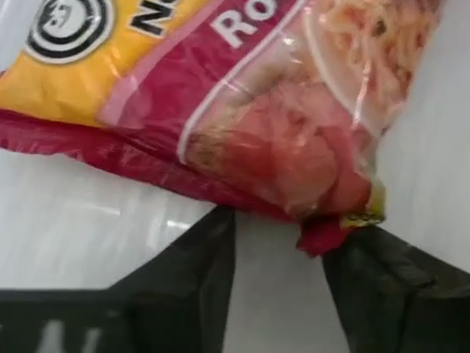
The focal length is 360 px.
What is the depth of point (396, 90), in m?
0.077
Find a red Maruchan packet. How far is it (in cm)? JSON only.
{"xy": [210, 74], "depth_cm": 7.1}
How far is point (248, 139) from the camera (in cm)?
7.0
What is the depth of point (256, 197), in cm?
7.9
